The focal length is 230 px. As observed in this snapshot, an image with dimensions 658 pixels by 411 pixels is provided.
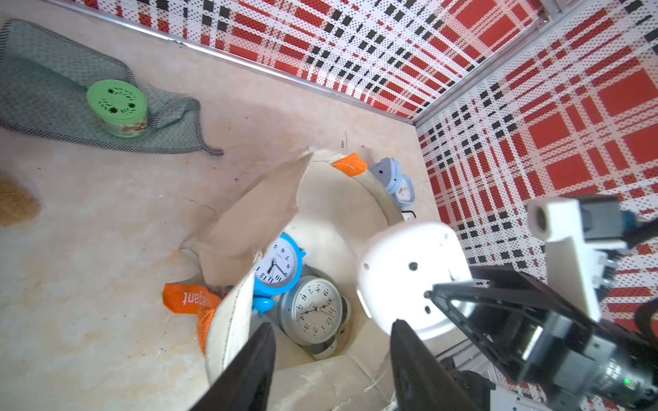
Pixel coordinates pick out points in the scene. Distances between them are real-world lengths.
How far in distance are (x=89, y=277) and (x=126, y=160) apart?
17.5cm

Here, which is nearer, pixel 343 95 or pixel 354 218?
pixel 354 218

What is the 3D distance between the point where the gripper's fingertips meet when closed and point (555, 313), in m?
0.169

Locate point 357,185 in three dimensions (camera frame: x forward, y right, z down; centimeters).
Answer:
(34.5, 3.8, -2.4)

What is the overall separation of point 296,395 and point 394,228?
0.713ft

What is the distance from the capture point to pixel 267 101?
1.867 ft

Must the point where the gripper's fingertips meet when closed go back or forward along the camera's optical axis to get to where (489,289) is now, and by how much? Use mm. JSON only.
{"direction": "forward", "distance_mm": 93}

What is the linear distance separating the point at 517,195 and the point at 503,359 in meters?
0.667

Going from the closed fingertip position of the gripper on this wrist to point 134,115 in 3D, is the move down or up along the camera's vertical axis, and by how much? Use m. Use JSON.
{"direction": "up", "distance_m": 0.177}

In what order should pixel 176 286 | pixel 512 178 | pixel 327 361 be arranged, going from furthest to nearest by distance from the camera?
pixel 512 178 > pixel 176 286 > pixel 327 361

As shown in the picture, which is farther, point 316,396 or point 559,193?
point 559,193

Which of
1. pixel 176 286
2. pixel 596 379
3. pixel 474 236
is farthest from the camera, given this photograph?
pixel 474 236

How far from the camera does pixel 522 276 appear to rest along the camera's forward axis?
216mm

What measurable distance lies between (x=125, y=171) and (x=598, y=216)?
0.571 m

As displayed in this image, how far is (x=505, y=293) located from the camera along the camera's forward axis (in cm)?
18.4

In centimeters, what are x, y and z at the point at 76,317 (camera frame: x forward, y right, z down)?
(29.8, -33.2, 13.9)

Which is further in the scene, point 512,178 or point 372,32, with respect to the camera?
point 512,178

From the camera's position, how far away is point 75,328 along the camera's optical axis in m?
0.295

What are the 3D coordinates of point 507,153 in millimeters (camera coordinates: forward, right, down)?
(703, 531, -141)

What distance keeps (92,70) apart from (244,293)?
17.50 inches

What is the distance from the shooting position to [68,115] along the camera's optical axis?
35.0 centimetres

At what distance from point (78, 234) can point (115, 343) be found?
0.493 ft

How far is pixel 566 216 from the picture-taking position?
17.4cm

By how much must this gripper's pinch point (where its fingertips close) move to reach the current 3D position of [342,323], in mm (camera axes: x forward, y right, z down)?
(351, 19, 168)

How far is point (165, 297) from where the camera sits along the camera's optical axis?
34.4 centimetres

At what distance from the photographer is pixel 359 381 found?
0.905 feet

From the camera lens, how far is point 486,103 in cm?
75.5
